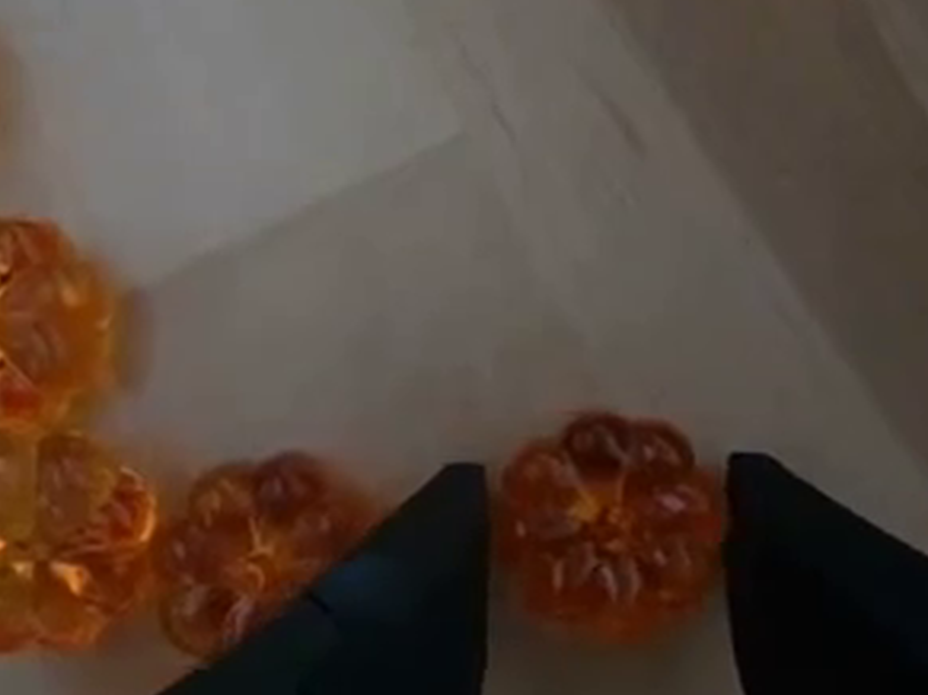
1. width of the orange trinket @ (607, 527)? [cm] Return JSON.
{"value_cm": 2.2}
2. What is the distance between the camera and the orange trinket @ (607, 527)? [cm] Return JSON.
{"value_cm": 10.3}
